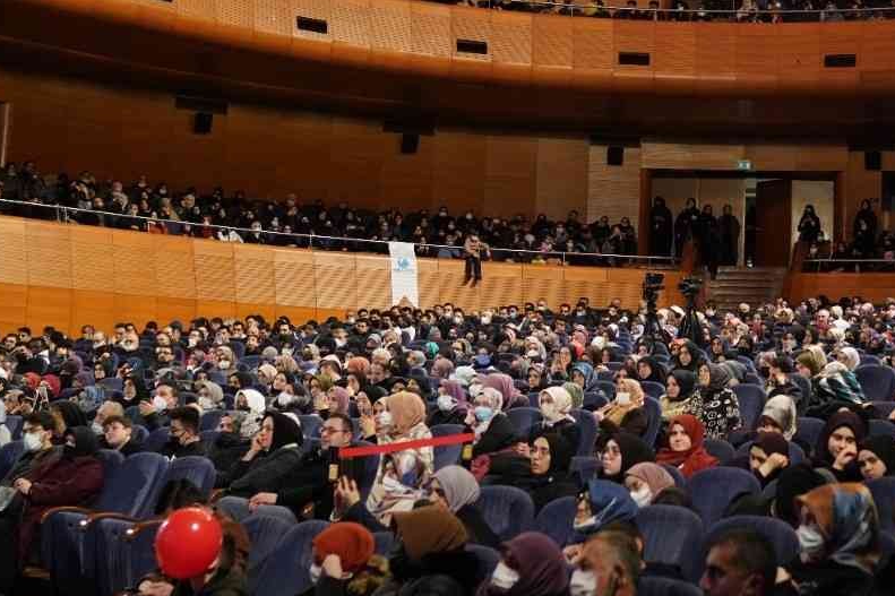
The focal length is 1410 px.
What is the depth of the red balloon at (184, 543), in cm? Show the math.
Edge pixels: (189, 506), (189, 579)
Physical size ≈ 24.3 cm
Apparent size = 579 - 506 = 73 px
Distance from the camera = focal length * physical size / apparent size = 1410 * 24.3 / 73 = 469.4 cm
